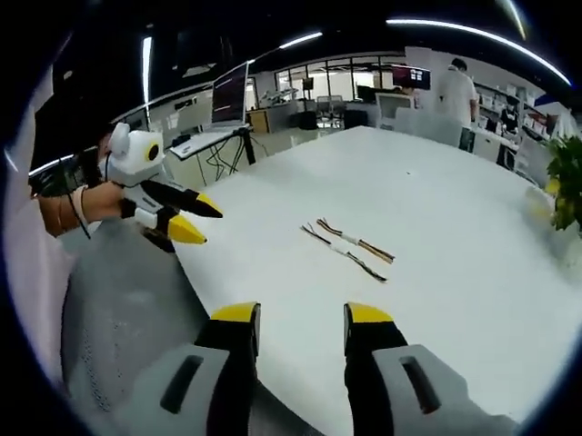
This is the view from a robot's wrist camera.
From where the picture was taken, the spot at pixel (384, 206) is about 15.0 in away.
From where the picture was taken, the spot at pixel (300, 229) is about 14.2 in away.
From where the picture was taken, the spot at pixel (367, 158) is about 24.1 in away.
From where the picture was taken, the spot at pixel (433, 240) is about 11.1 in away.
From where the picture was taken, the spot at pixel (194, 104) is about 163.7 in away.
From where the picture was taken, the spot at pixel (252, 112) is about 171.4 in away.
